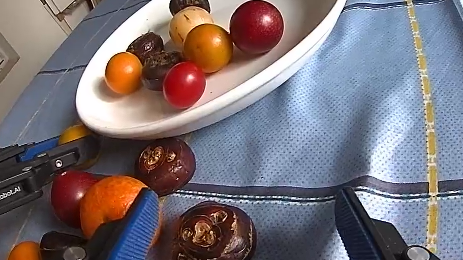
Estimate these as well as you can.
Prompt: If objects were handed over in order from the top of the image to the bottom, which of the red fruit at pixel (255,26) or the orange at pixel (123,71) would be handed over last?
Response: The orange

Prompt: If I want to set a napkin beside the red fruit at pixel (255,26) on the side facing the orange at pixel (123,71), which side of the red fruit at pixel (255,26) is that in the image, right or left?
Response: Left

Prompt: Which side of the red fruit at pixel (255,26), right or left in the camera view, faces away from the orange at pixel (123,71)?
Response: Right

